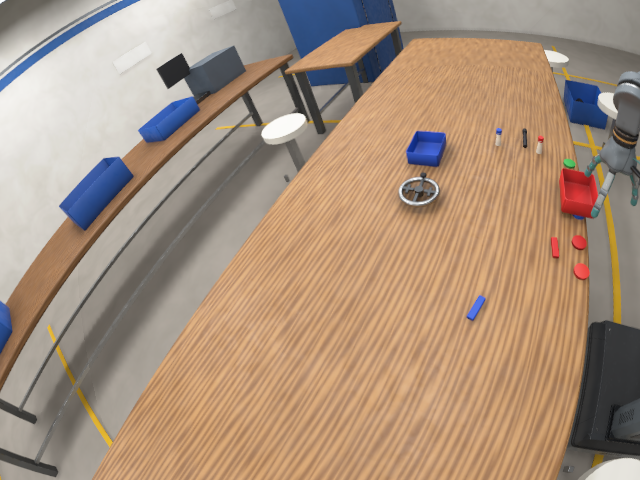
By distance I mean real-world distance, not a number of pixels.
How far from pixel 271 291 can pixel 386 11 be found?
4185 mm

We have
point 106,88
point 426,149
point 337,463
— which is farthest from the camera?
point 106,88

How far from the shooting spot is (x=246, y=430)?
581 millimetres

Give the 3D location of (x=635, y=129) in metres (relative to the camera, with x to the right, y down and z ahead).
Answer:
(0.586, -0.205, 0.331)

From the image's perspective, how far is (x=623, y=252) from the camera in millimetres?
1157

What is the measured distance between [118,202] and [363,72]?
3018mm

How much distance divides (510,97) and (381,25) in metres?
2.303

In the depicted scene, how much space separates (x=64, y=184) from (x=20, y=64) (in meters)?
1.704

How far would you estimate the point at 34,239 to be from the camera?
2.697m

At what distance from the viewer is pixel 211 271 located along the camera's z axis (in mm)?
2080

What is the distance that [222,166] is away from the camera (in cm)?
307.3

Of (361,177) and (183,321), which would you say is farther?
(183,321)

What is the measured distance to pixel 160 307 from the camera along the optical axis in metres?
2.008

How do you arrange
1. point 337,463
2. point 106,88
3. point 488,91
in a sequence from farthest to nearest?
point 106,88 > point 488,91 > point 337,463

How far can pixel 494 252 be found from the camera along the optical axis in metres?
0.678

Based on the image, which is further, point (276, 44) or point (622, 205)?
point (276, 44)

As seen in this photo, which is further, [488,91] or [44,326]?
[44,326]

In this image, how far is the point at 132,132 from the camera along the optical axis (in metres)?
3.628

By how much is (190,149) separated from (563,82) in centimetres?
467.7

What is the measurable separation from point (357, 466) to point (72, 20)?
194.39 inches

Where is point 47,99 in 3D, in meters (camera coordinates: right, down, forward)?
(-3.330, -1.717, 2.454)

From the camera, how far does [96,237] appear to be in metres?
1.511

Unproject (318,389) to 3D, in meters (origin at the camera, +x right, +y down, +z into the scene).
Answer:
(-0.003, 0.318, 0.605)
